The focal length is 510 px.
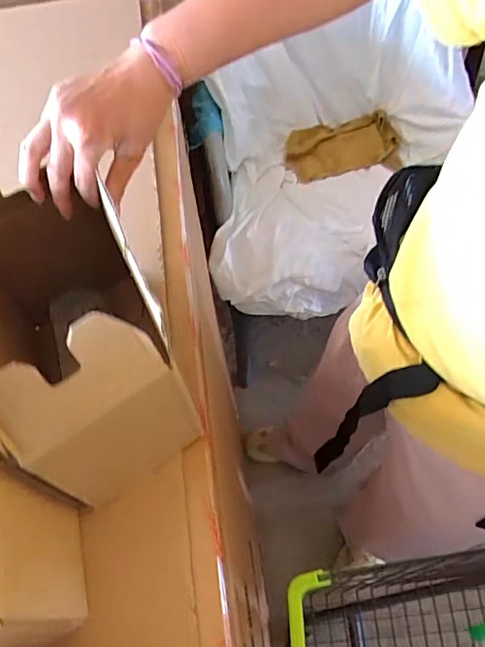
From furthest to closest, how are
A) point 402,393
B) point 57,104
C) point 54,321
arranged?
point 54,321 > point 402,393 > point 57,104

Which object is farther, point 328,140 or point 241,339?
point 241,339

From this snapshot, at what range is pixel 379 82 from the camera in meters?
1.13

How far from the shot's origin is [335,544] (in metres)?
1.13

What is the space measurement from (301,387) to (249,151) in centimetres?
63.2

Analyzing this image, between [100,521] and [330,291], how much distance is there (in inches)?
27.67

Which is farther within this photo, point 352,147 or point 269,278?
point 352,147

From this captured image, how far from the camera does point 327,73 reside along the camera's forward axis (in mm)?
1090

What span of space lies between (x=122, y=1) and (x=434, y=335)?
87.0cm

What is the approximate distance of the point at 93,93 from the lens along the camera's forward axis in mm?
377

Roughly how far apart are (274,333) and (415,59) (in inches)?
27.43

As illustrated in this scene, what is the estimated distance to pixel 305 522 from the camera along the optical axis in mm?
1153

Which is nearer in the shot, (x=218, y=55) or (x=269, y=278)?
(x=218, y=55)

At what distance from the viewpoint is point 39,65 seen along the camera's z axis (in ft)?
3.48

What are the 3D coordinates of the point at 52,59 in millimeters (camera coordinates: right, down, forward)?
(-386, -529, 1074)

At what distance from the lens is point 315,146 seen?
3.772ft

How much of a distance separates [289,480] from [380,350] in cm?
82.4

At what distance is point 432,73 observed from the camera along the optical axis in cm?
108.0

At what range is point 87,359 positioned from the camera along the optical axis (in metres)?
0.34

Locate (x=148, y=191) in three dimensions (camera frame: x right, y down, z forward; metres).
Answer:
(-0.127, -0.176, 0.703)

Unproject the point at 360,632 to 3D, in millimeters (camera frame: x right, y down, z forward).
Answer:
(168, 440, 692)

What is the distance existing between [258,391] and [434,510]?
2.584 feet

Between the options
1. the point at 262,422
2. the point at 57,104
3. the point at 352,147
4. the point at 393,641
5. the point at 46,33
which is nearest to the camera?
the point at 57,104
